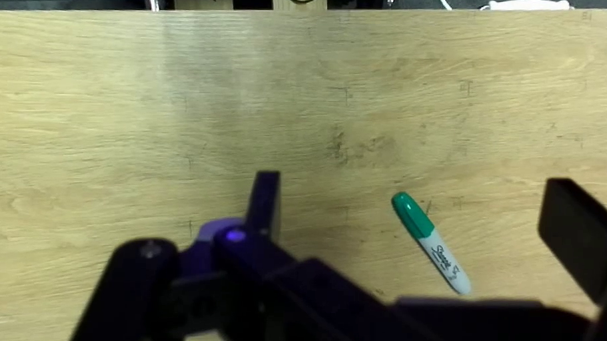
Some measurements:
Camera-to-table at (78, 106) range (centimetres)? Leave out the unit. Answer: 43.3
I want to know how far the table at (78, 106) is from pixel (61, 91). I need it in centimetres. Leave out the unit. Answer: 1.9
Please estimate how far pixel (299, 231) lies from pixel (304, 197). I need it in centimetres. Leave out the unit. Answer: 3.5
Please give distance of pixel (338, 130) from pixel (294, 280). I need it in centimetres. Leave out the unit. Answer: 38.8
